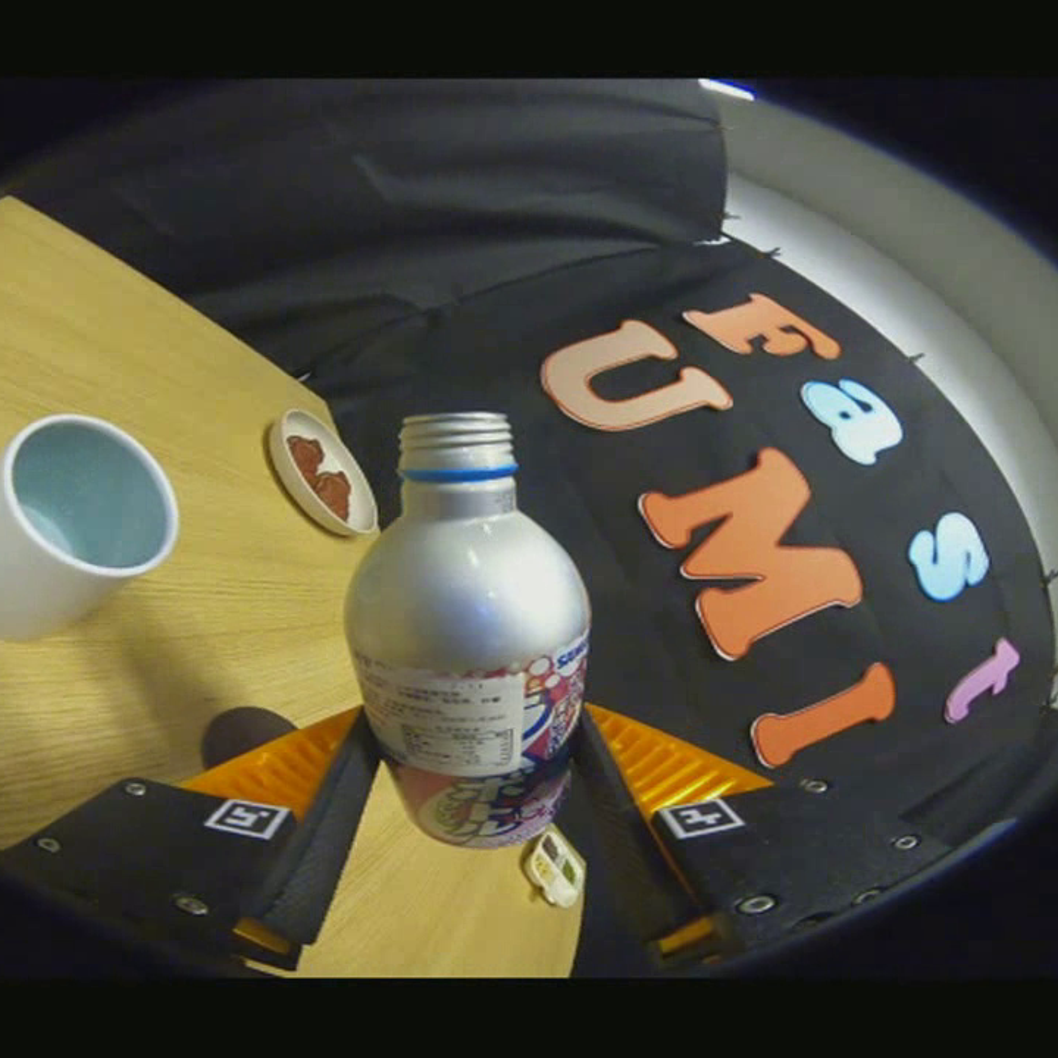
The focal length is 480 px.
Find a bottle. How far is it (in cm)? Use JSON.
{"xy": [468, 597], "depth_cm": 10.2}
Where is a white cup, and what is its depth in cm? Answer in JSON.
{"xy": [56, 526], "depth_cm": 18.4}
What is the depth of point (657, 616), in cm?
74.9
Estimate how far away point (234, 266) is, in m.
0.576
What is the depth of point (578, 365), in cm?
85.1
